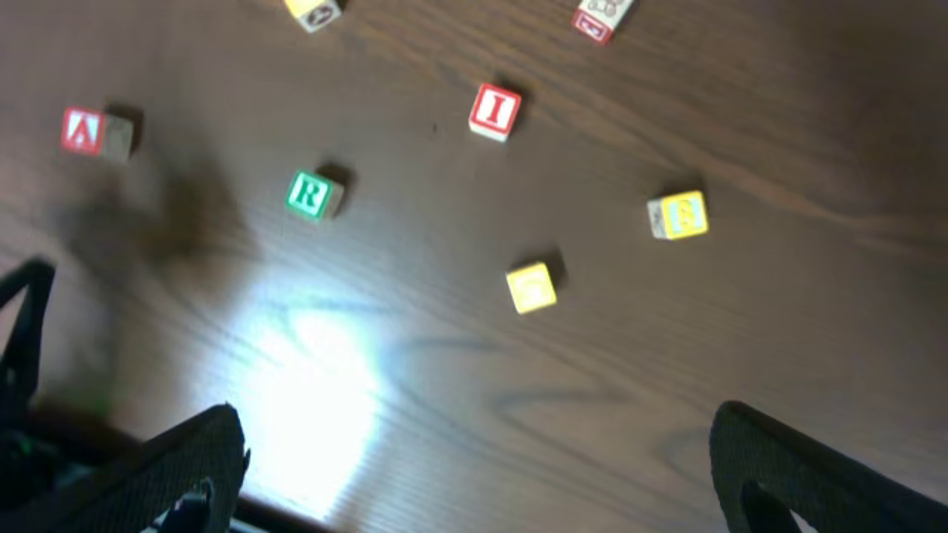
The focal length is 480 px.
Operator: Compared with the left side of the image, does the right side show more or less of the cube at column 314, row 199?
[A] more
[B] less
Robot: [B] less
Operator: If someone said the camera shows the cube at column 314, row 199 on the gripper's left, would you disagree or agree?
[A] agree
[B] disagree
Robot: [A] agree
